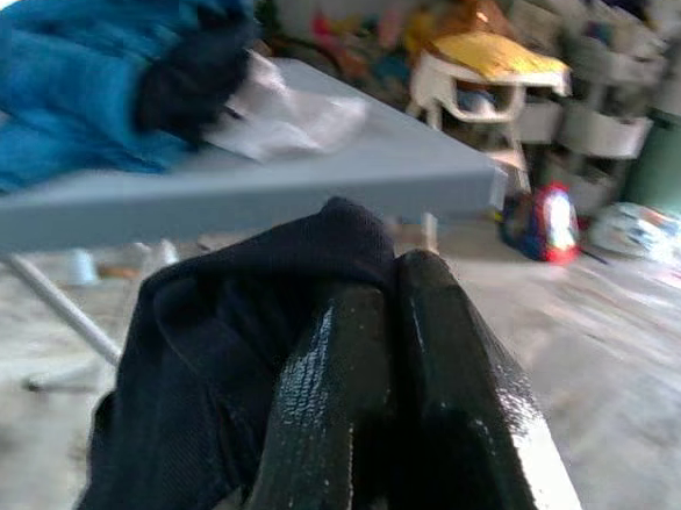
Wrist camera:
Can you tell how far the black cloth at (x=195, y=354) is from the camera?
(a) 2.0in (b) 1.0in (c) 3.8in
(c) 3.8in

Estimate the distance from the camera to point (x=194, y=14).
(a) 16.3in (b) 30.8in
(a) 16.3in

Estimate, in the real 3D scene, the distance from point (x=242, y=4) to the black cloth at (x=195, y=354).
(a) 39.4in (b) 26.3in (c) 17.6in (d) 59.0in
(c) 17.6in

camera to point (x=187, y=475) distance pls
(a) 5.9in (b) 3.4in (c) 10.2in (d) 1.9in
(b) 3.4in

